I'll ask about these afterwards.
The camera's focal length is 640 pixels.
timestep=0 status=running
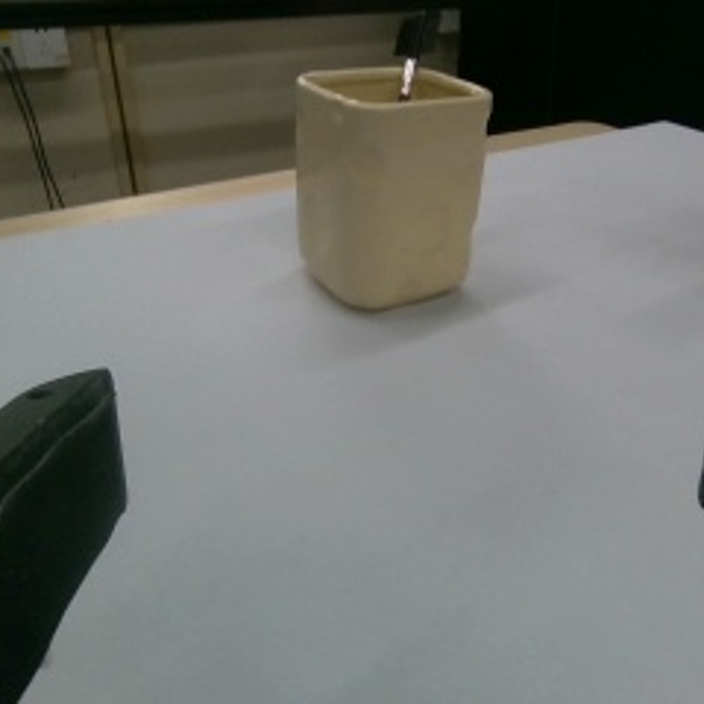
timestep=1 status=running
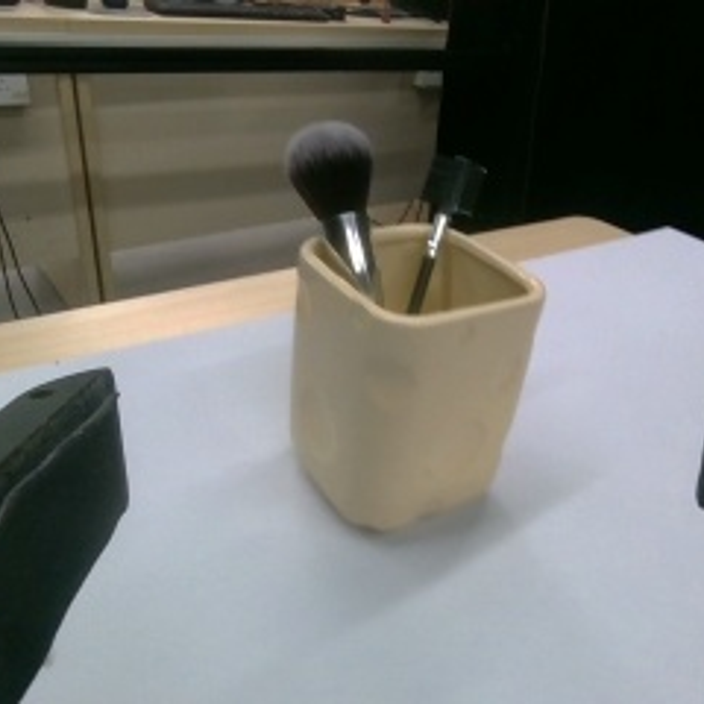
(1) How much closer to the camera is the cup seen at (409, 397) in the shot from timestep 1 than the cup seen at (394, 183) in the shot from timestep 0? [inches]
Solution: 2.7 inches
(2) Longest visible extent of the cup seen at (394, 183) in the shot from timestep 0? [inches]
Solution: 5.3 inches
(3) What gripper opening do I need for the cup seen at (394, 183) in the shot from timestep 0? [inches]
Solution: 3.8 inches
